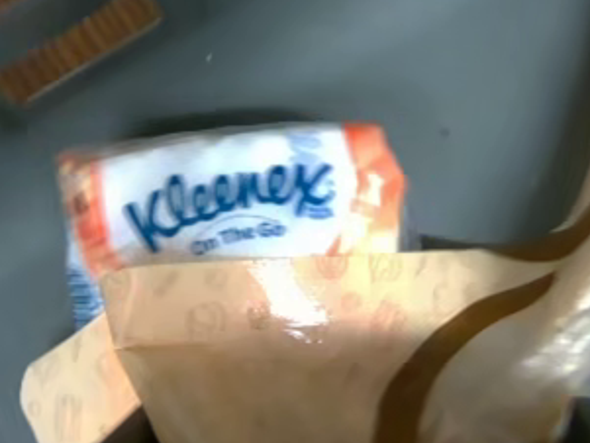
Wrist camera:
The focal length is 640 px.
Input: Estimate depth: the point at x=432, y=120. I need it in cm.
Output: 12.0
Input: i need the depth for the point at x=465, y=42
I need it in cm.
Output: 12.1
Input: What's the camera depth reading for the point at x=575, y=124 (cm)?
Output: 12.2
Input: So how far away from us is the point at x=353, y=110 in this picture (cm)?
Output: 12.1
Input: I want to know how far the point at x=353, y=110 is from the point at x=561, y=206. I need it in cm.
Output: 4.4
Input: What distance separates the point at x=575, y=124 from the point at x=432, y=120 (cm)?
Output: 2.9
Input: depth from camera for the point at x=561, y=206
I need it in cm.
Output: 12.0
